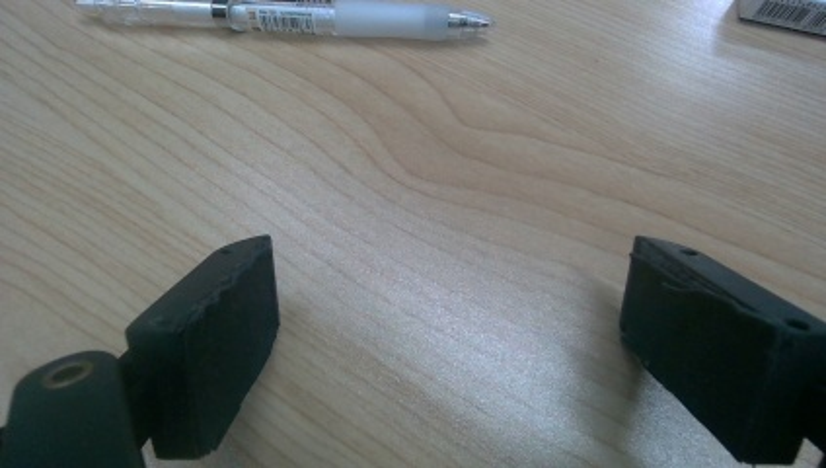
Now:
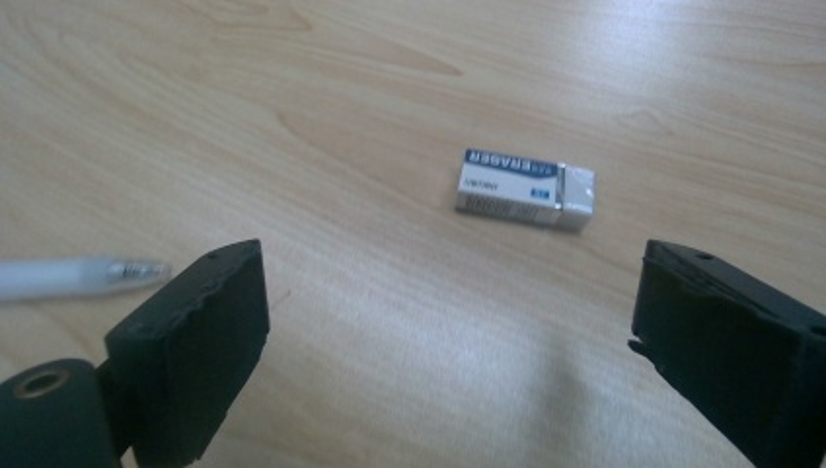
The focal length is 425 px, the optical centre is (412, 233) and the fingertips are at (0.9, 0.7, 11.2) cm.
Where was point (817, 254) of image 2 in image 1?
out of view
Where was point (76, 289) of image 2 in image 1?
[419, 33]
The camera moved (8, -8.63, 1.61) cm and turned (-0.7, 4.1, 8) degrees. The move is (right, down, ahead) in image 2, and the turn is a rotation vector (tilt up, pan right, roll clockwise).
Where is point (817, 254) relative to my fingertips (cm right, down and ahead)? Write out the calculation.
Match in image 1: out of view, so can't triangulate
Depth by eye ≈ 13.5 cm
Right of the camera = (x − centre x) × depth / focal length = (817 − 412) × 13.5 / 425 = 12.9 cm
Down from the camera = (y − centre y) × depth / focal length = (254 − 233) × 13.5 / 425 = 0.7 cm
From the fingertips = (right, down, depth) − fingertips = (12.9, 0.7, 13.5) − (0.9, 0.7, 11.2) = (12.0, 0.0, 2.3) cm
Between the fingers? no
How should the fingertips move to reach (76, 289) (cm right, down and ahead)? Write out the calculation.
Match in image 1: (419, 33)
Lens distortion: small
Corrected for the turn = (419, 33) rotated by (0.7, -4.1, -8) degrees = (360, 29)
Disparity in x = 360 − 76 = 284 px
Pixels from centre = 360 − 412 = -52 px
Depth = (focal length × move right − pixels from centre × move ahead) / disparity = (425 × 8 − (-52) × 1.61) / 284 = (3400 − (-83.72)) / 284 = 3483.72 / 284 = 12.3 cm
Right of the camera = (x − centre x) × depth / focal length = (76 − 412) × 12.3 / 425 = -9.7 cm
Down from the camera = (y − centre y) × depth / focal length = (289 − 233) × 12.3 / 425 = 1.6 cm
From the fingertips = (right, down, depth) − fingertips = (-9.7, 1.6, 12.3) − (0.9, 0.7, 11.2) = (-10.6, 0.9, 1.1) cm
Between the fingers? no
